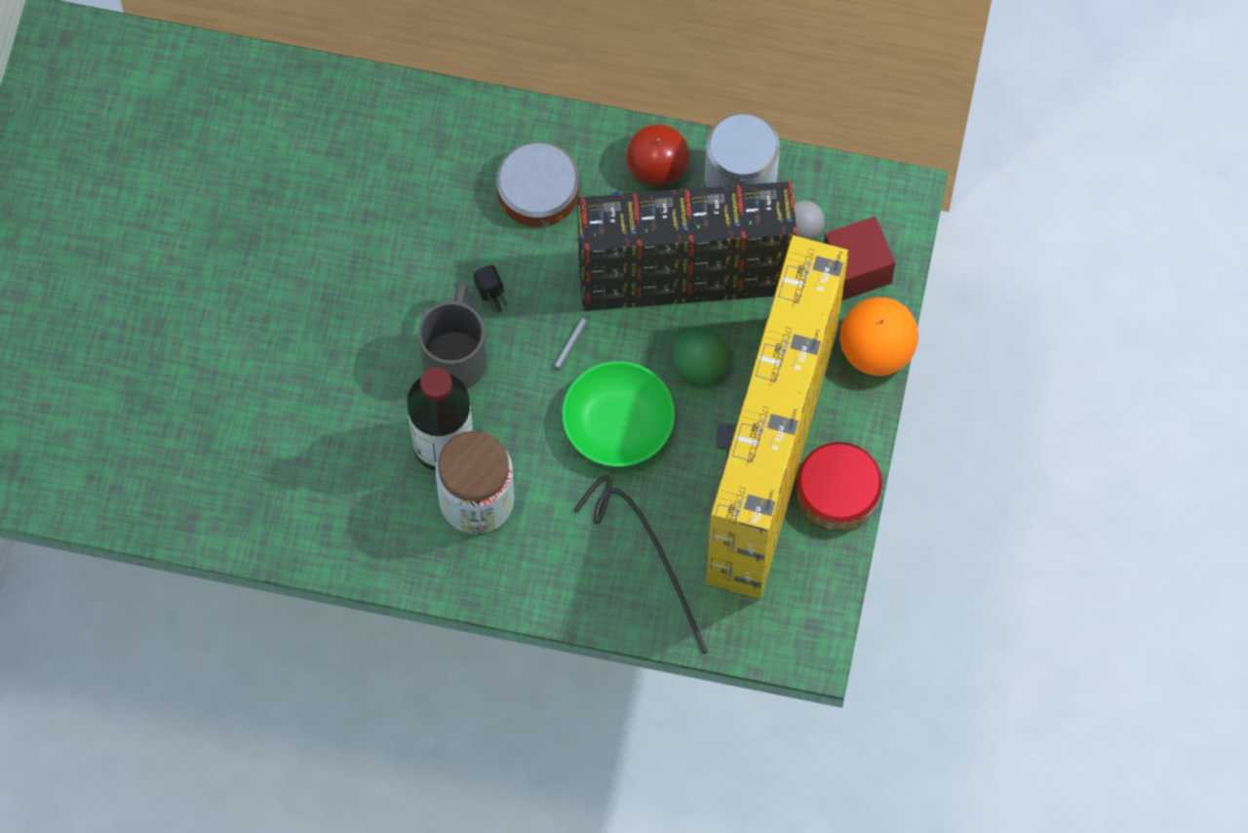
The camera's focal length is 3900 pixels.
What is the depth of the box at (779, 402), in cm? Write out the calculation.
Physical size ~ 35.9 cm
Opposite edges: (726, 590), (824, 244)
Size in the image = sqrt((824 - 726)**2 + (590 - 244)**2) = 360 px
Depth = focal length * physical size / size in the image = 3900 * 35.9 / 360 = 388.9 cm
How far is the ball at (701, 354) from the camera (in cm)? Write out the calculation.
Physical size ~ 5.6 cm
Opposite edges: (701, 327), (701, 382)
Size in the image = 382 - 327 = 55 px
Depth = focal length * physical size / size in the image = 3900 * 5.6 / 55 = 397.1 cm
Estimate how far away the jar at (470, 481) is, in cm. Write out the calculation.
Physical size ~ 7.3 cm
Opposite edges: (437, 484), (512, 479)
Size in the image = sqrt((512 - 437)**2 + (484 - 479)**2) = 75 px
Depth = focal length * physical size / size in the image = 3900 * 7.3 / 75 = 379.6 cm
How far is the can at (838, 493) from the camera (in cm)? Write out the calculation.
Physical size ~ 9.0 cm
Opposite edges: (838, 442), (838, 530)
Size in the image = 530 - 442 = 88 px
Depth = focal length * physical size / size in the image = 3900 * 9.0 / 88 = 398.9 cm
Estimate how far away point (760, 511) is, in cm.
368.4
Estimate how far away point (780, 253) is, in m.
3.883
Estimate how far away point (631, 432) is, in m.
3.931
